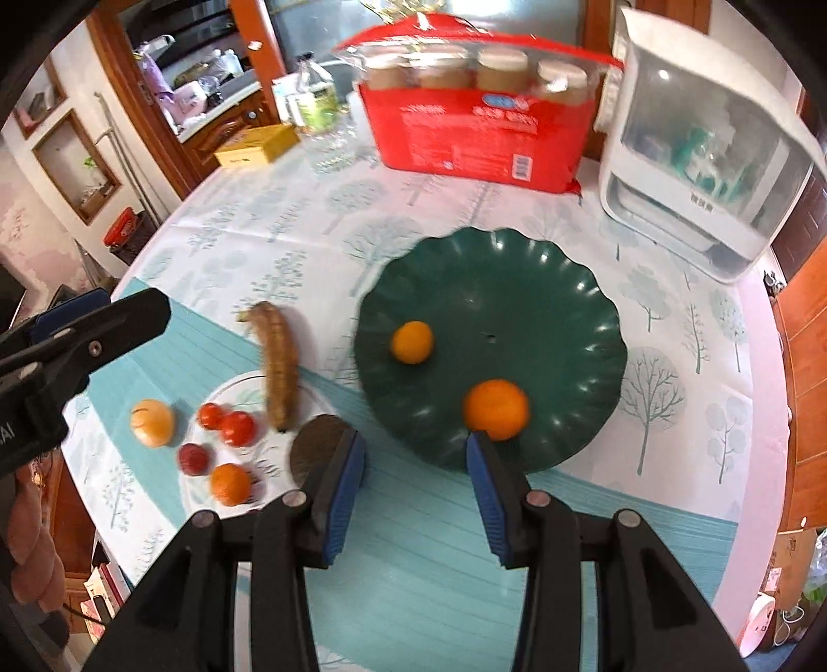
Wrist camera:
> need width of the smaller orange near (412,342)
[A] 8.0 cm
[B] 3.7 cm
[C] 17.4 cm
[B]
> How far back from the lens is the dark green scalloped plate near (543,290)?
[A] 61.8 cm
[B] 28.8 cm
[B]
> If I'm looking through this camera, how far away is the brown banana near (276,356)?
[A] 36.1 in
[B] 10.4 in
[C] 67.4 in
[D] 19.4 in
[B]
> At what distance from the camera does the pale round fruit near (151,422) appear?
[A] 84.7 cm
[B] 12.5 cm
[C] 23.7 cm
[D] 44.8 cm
[C]
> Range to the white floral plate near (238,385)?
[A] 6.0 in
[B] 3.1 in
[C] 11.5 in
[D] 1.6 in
[C]
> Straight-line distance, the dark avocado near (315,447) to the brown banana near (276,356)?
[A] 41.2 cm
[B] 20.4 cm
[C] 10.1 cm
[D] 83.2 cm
[C]
